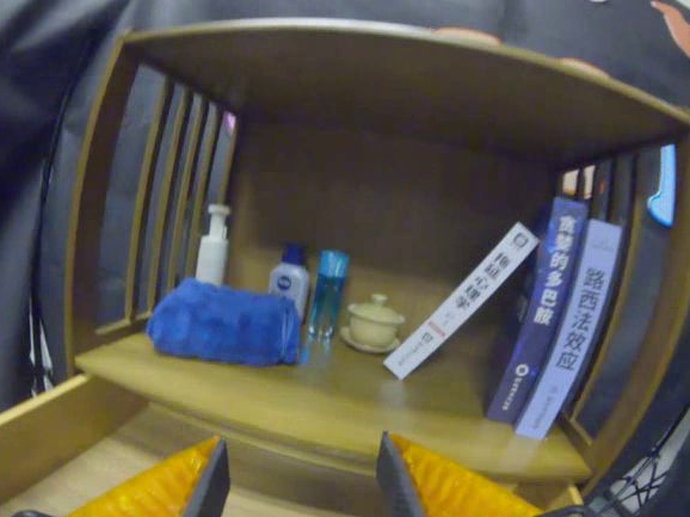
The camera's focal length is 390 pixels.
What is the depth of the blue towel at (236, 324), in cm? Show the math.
Physical span ~ 16.6 cm
Endpoints: (152, 313), (299, 333)
Apparent span = sqrt((299 - 152)**2 + (333 - 313)**2) = 148 px
Distance from the camera = focal length * physical span / apparent span = 390 * 16.6 / 148 = 43.7 cm
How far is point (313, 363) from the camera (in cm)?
46.7
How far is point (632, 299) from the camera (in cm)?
54.8
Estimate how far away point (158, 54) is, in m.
0.332
